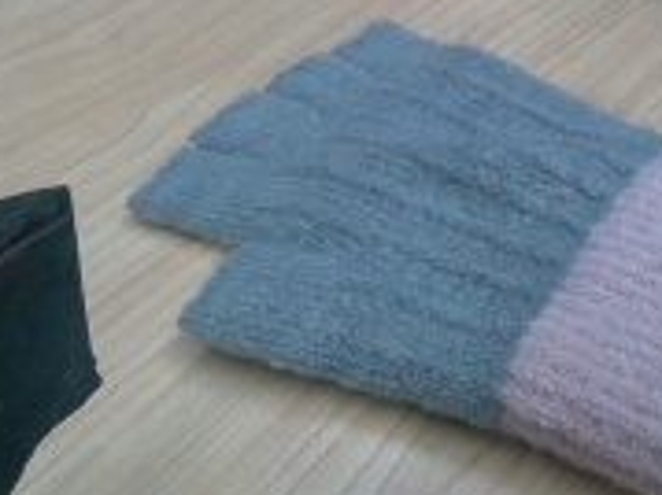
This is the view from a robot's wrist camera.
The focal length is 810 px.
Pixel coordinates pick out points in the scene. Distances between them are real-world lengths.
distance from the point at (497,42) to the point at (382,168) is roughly 82 mm
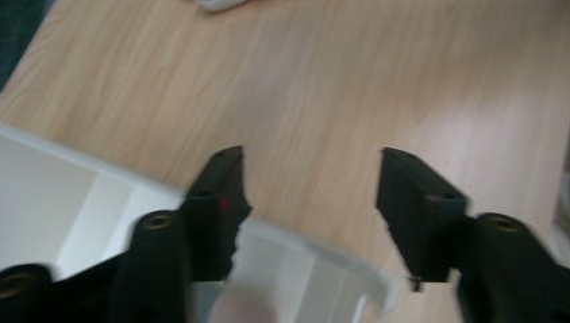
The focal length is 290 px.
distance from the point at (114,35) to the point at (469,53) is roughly 401 mm
